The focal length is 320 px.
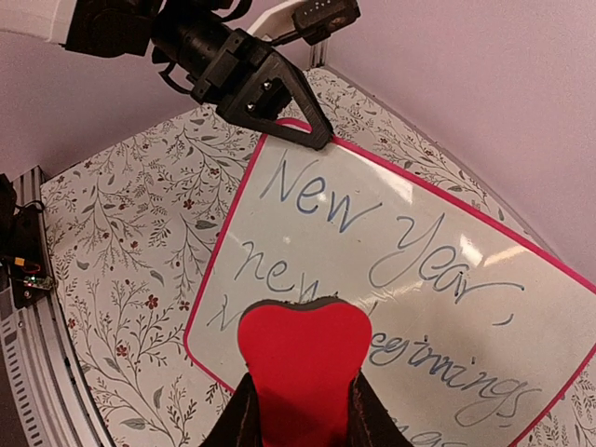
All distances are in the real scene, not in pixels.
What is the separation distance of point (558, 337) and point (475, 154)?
1.469 feet

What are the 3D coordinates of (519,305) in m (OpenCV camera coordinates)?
(0.168, 0.065, 0.197)

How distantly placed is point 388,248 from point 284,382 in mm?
174

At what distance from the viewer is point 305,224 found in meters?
0.260

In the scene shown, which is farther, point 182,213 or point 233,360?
point 182,213

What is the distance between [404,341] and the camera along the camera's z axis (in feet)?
0.767

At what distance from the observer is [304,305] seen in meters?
0.086

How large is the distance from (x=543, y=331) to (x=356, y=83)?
68.8cm

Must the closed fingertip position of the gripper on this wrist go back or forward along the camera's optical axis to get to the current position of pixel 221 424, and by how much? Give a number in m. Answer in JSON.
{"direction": "back", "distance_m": 0.030}

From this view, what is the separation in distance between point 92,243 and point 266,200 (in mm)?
327

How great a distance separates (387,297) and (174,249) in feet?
1.010

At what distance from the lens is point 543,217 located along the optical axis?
1.529 ft

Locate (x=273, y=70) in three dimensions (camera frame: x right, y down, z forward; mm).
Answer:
(-19, -111, 214)

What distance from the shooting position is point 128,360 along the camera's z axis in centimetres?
32.7

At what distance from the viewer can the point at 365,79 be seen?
69.2 centimetres

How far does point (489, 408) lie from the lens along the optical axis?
206mm

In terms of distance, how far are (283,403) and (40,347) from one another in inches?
17.40

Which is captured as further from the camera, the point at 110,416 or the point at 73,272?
the point at 73,272

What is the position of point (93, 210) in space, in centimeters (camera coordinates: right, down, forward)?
(-34.1, -1.8, 45.0)

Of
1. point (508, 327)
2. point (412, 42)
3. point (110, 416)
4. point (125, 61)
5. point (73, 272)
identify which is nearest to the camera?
point (508, 327)

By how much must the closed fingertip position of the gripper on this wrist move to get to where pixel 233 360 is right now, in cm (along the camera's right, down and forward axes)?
(-6.9, 8.9, 20.4)

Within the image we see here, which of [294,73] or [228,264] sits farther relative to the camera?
[228,264]

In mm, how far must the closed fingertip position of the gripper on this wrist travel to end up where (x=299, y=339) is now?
25

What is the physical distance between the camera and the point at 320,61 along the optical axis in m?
0.774

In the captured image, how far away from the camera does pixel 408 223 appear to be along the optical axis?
0.752ft

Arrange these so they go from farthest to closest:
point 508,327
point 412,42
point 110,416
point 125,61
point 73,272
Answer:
point 412,42
point 125,61
point 73,272
point 110,416
point 508,327

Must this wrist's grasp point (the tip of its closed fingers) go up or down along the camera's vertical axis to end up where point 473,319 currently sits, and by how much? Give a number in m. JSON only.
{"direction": "down", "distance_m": 0.023}
